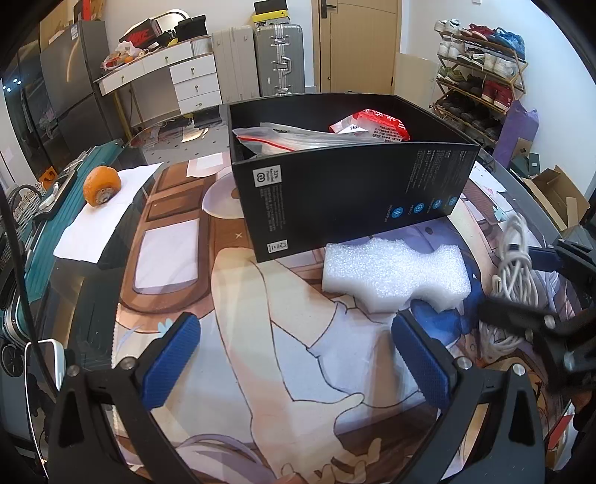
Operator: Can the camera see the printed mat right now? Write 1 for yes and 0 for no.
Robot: 1
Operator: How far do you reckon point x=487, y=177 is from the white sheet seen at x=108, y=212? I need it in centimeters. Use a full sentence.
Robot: As the crow flies, point x=487, y=177 to the white sheet seen at x=108, y=212 is 49.6 cm.
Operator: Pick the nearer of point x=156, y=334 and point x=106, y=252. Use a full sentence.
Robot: Comparing point x=156, y=334 with point x=106, y=252, the nearer to the camera is point x=156, y=334.
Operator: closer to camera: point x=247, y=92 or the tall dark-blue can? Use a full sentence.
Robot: I can't find the tall dark-blue can in this picture.
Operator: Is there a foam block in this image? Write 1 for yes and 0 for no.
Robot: 1
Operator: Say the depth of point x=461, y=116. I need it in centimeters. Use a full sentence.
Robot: In camera coordinates, point x=461, y=116 has a depth of 107.3 cm.
